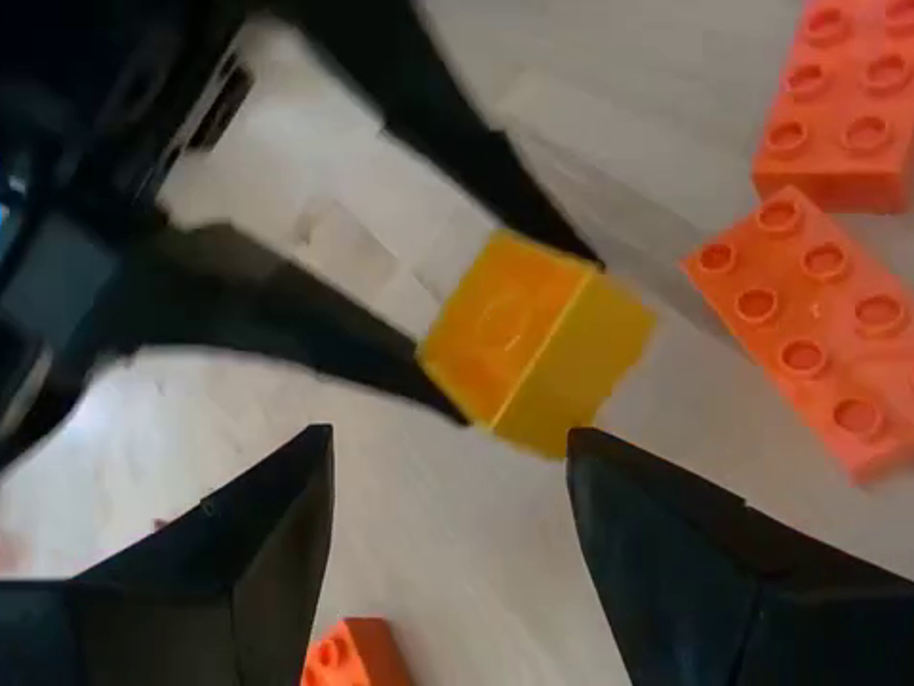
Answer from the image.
Q: In the camera view, which horizontal direction from the gripper is the small yellow block at (532, 349) in?
A: Right
Q: Should the orange block at (882, 378) go left or right, in this view, to end up in line with the gripper?
A: Left
Q: which way from the jaws is the orange brick at (353, 658) in the image, right or left?
A: Left
